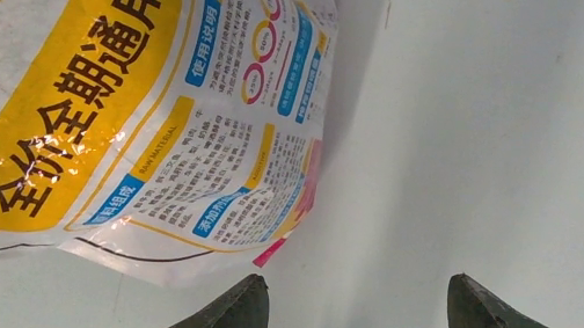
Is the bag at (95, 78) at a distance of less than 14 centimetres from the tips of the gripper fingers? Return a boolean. True
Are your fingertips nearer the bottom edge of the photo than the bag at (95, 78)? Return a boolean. True
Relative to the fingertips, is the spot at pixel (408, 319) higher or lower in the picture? Lower
